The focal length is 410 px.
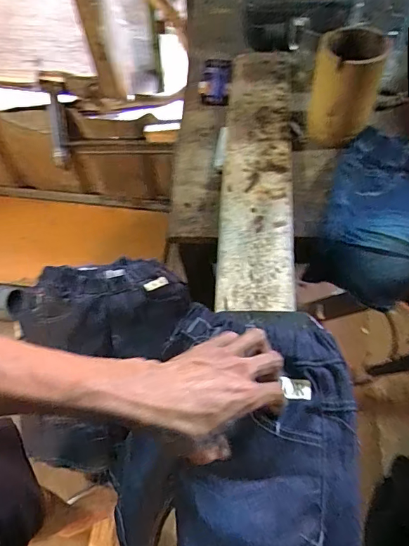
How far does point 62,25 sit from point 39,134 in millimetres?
381

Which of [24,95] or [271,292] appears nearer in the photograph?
[271,292]

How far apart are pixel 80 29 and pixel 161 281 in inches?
38.61

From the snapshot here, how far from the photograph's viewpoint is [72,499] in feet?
3.975

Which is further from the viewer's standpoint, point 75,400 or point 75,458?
point 75,458

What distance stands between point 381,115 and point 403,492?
1.106 m

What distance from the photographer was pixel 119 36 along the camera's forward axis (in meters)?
1.152

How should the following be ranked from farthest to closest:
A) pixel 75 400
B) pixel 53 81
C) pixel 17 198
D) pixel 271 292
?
1. pixel 17 198
2. pixel 53 81
3. pixel 271 292
4. pixel 75 400

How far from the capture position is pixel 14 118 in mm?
1465

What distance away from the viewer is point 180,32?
3.766 feet

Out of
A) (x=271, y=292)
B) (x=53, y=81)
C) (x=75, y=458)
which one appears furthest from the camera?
(x=53, y=81)

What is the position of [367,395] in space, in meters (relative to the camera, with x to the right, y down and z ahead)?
(0.527, 0.397, 1.339)

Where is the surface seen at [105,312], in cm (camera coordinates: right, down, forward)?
(-24.1, 9.4, 100.1)

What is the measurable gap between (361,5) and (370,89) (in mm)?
192

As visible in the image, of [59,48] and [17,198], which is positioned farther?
[17,198]

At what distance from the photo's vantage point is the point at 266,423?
41.7 cm

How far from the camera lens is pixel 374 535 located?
121.9 cm

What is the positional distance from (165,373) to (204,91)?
55.8 centimetres

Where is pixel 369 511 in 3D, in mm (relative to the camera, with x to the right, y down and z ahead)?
(497, 716, 1241)

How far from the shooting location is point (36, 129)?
1.461 metres

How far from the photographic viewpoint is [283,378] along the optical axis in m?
0.448

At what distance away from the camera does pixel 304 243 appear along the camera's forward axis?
59.0 centimetres

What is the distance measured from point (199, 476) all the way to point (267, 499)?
68 mm
